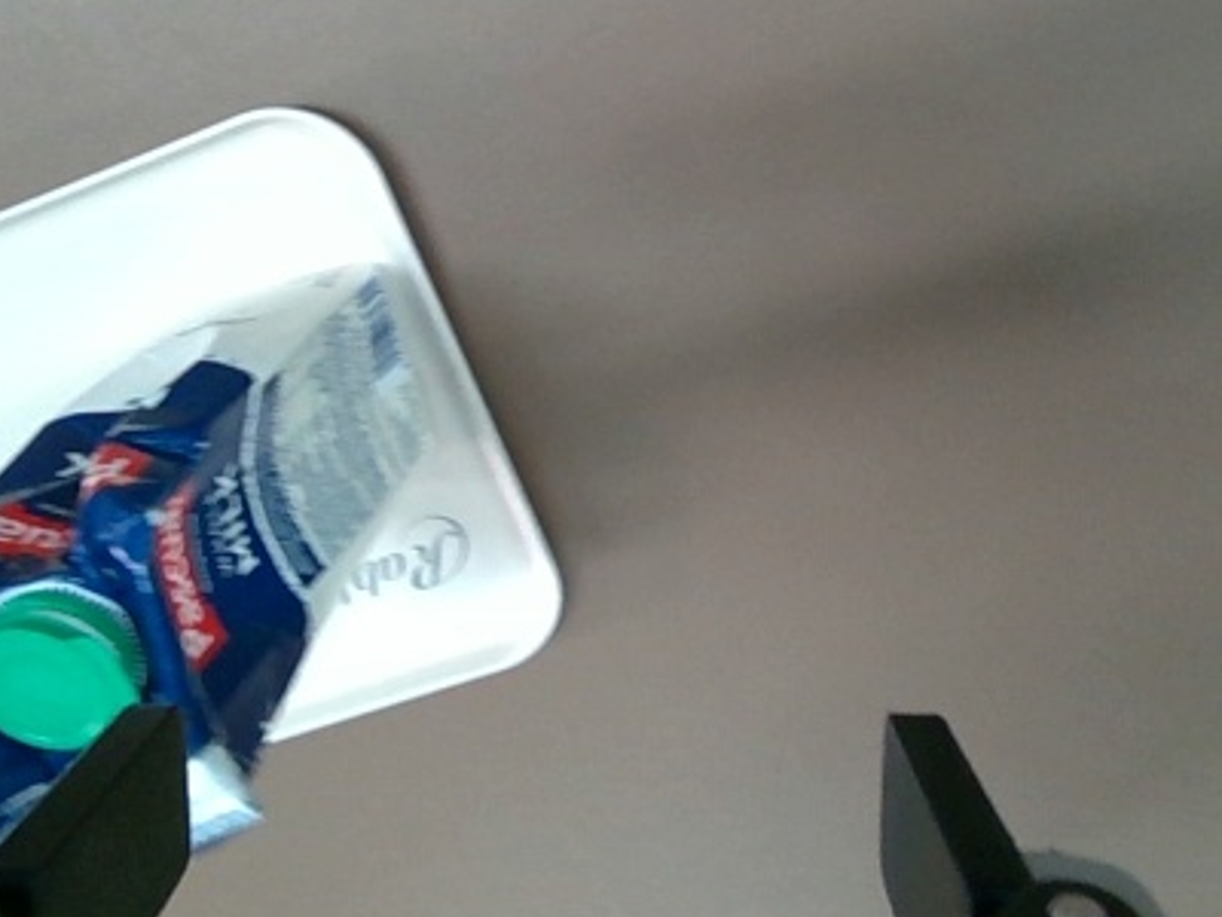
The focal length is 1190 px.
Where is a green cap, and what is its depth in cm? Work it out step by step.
Pixel: (50, 667)
Edges: (20, 741), (89, 595)
Size in the image = sqrt((89 - 20)^2 + (741 - 595)^2) = 161 px
Actual size ≈ 3.1 cm
Depth = focal length * actual size / size in the image = 1190 * 3.1 / 161 = 22.9 cm
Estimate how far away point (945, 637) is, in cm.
44.7
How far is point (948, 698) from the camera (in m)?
0.455
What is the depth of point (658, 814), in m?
0.475
